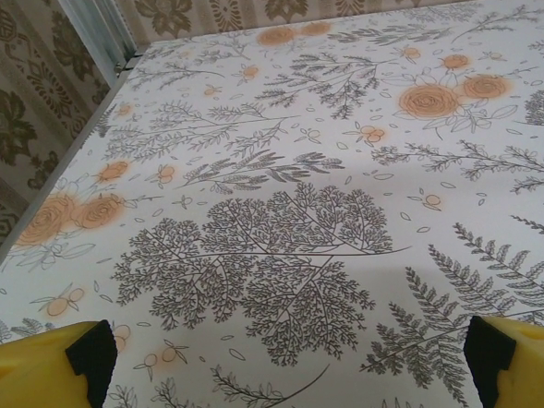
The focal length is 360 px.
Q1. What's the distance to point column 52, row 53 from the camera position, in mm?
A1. 380 mm

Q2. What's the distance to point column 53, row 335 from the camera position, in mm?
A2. 84 mm

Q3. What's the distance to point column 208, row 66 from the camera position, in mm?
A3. 349 mm

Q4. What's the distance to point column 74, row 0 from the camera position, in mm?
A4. 395 mm

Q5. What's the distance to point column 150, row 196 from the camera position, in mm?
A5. 245 mm

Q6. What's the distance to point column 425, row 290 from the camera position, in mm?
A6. 166 mm

